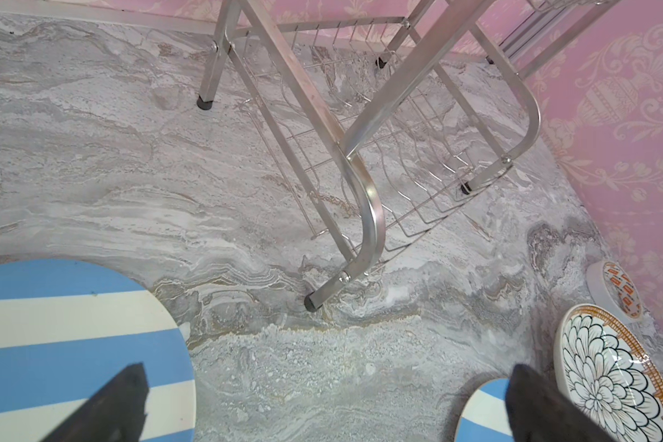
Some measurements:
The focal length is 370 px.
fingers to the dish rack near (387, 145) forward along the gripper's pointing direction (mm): 419
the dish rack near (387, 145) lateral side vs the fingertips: right
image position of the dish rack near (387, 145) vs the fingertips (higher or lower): higher
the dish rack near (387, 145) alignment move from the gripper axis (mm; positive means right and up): [91, -114]
